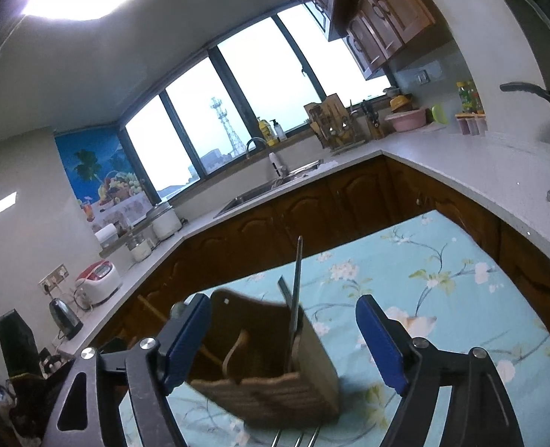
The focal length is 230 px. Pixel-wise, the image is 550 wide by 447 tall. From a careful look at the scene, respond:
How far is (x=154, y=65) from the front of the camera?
150.3cm

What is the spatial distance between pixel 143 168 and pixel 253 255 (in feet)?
5.577

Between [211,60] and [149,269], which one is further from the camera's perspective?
[211,60]

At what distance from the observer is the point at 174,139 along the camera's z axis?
2.044 meters

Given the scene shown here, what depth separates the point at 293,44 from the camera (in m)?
1.540

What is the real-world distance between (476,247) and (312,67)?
6.220ft

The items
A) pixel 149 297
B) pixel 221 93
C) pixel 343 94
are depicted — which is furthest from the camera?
pixel 221 93

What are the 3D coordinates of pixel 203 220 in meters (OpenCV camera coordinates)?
(-0.558, -0.025, 1.742)

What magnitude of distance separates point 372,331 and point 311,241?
4.373 feet

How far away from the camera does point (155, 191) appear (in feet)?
7.467

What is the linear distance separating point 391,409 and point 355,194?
119.4cm

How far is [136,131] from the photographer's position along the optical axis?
206.1cm

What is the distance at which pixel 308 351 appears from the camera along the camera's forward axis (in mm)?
184

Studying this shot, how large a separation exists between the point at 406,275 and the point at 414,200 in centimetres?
70.4

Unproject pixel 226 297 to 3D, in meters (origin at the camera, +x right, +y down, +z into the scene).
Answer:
(-0.050, 0.075, 0.224)

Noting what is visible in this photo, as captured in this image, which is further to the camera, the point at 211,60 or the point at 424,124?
the point at 211,60

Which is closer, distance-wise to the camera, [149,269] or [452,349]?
[452,349]

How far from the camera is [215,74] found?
175.7cm

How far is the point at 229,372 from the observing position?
17.9 centimetres

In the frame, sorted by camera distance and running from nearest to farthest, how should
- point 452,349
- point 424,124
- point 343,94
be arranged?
point 452,349, point 424,124, point 343,94

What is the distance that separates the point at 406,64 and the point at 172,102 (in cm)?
207.5

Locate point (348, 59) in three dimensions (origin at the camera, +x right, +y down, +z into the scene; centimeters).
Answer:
(60.2, -139.3, 151.0)

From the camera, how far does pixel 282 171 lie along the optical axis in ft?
5.597
